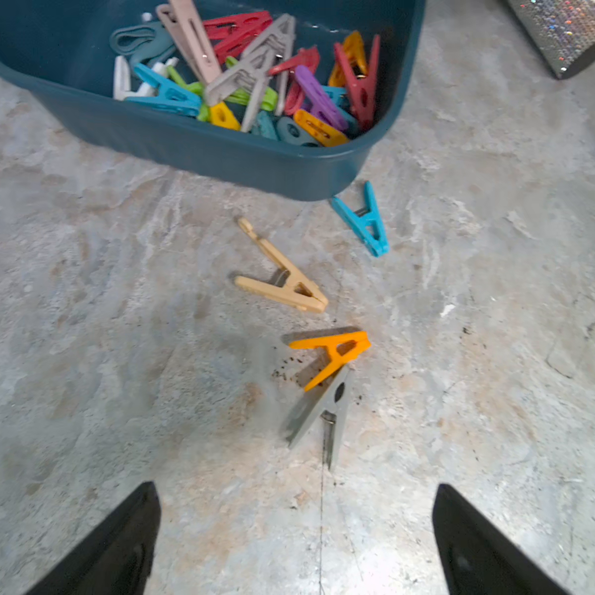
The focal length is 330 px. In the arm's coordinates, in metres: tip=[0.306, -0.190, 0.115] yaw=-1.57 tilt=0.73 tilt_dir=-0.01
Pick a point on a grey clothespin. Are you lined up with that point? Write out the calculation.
Grey clothespin: pixel (332, 401)
Spot straight below the gripper: (294, 444)
Error right in the image ≈ 0.023 m
Error up in the image ≈ 0.022 m
Image right, in the arm's axes = (cos(yaw), sin(yaw)) = (cos(-1.57), sin(-1.57)) = (0.001, -1.000)
Image up, in the arm's axes = (-sin(yaw), cos(yaw)) = (1.000, 0.001)
Move = error right · image right + error up · image up = 0.023 · (0.001, -1.000) + 0.022 · (1.000, 0.001) = (0.022, -0.023) m
Goal = tip + move = (0.306, -0.190) + (0.022, -0.023) = (0.328, -0.213) m
Distance to move = √(0.022² + (-0.023)²) = 0.032 m
Lined up (within 0.02 m)? 0.032 ≥ 0.02, so no
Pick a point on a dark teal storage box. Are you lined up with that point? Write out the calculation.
Dark teal storage box: pixel (41, 42)
Spot straight below the gripper: (294, 444)
Error right in the image ≈ -0.164 m
Error up in the image ≈ 0.235 m
Image right, in the arm's axes = (cos(yaw), sin(yaw)) = (cos(-1.57), sin(-1.57)) = (0.001, -1.000)
Image up, in the arm's axes = (-sin(yaw), cos(yaw)) = (1.000, 0.001)
Move = error right · image right + error up · image up = -0.164 · (0.001, -1.000) + 0.235 · (1.000, 0.001) = (0.235, 0.164) m
Goal = tip + move = (0.306, -0.190) + (0.235, 0.164) = (0.541, -0.026) m
Distance to move = √(0.235² + 0.164²) = 0.287 m
Lined up (within 0.02 m)? 0.287 ≥ 0.02, so no
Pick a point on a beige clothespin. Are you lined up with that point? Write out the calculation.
Beige clothespin: pixel (299, 292)
Spot straight below the gripper: (294, 444)
Error right in the image ≈ 0.004 m
Error up in the image ≈ 0.085 m
Image right, in the arm's axes = (cos(yaw), sin(yaw)) = (cos(-1.57), sin(-1.57)) = (0.001, -1.000)
Image up, in the arm's axes = (-sin(yaw), cos(yaw)) = (1.000, 0.001)
Move = error right · image right + error up · image up = 0.004 · (0.001, -1.000) + 0.085 · (1.000, 0.001) = (0.085, -0.004) m
Goal = tip + move = (0.306, -0.190) + (0.085, -0.004) = (0.391, -0.194) m
Distance to move = √(0.085² + (-0.004)²) = 0.085 m
Lined up (within 0.02 m)? 0.085 ≥ 0.02, so no
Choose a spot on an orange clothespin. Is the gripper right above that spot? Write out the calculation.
Orange clothespin: pixel (332, 341)
Spot straight below the gripper: (294, 444)
Error right in the image ≈ 0.024 m
Error up in the image ≈ 0.055 m
Image right, in the arm's axes = (cos(yaw), sin(yaw)) = (cos(-1.57), sin(-1.57)) = (0.001, -1.000)
Image up, in the arm's axes = (-sin(yaw), cos(yaw)) = (1.000, 0.001)
Move = error right · image right + error up · image up = 0.024 · (0.001, -1.000) + 0.055 · (1.000, 0.001) = (0.055, -0.024) m
Goal = tip + move = (0.306, -0.190) + (0.055, -0.024) = (0.361, -0.214) m
Distance to move = √(0.055² + (-0.024)²) = 0.060 m
Lined up (within 0.02 m)? 0.060 ≥ 0.02, so no
